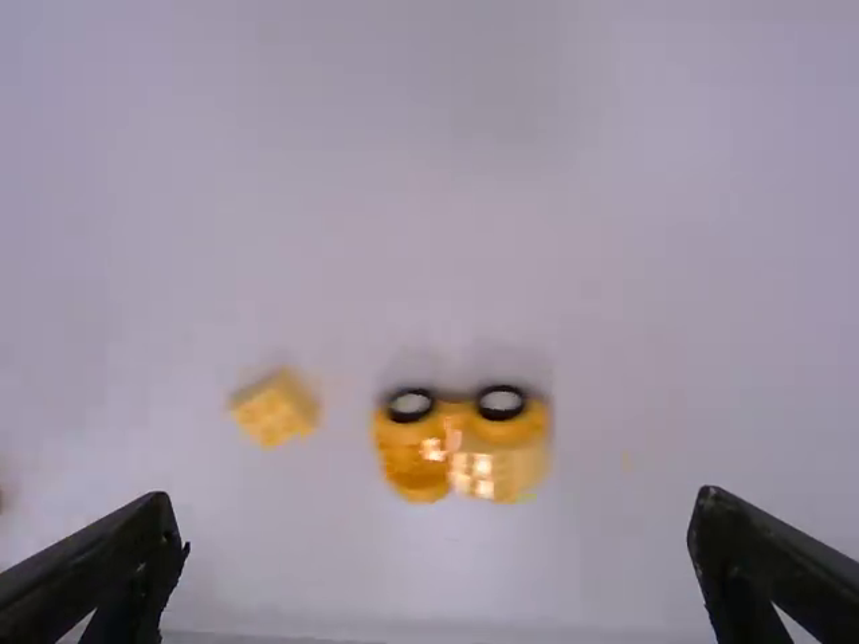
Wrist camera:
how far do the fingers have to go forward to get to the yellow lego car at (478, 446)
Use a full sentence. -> Counting only the direction the gripper points, the yellow lego car at (478, 446) is ahead of the jaw tips by 14.1 cm.
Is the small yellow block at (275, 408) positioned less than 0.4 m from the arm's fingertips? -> Yes
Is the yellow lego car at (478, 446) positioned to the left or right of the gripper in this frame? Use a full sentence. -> To line up with the yellow lego car at (478, 446), the gripper must shift right.
